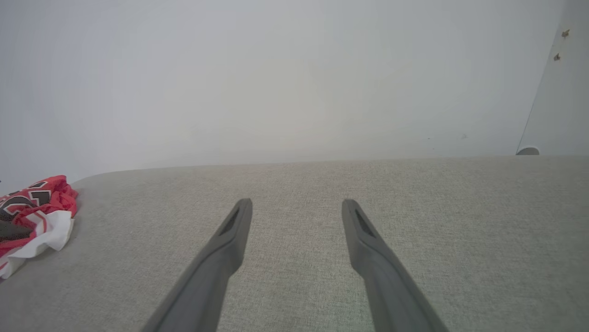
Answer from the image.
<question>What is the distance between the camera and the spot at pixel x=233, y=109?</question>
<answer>49.8 cm</answer>
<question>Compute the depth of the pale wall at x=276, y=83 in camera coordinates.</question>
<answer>45.4 cm</answer>
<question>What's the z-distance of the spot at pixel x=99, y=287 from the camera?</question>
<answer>21.1 cm</answer>
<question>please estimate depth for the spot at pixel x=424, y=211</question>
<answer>21.9 cm</answer>
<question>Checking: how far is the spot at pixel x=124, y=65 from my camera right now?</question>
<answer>49.9 cm</answer>
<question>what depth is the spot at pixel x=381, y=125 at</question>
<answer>45.7 cm</answer>
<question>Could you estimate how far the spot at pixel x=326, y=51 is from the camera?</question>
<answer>40.5 cm</answer>
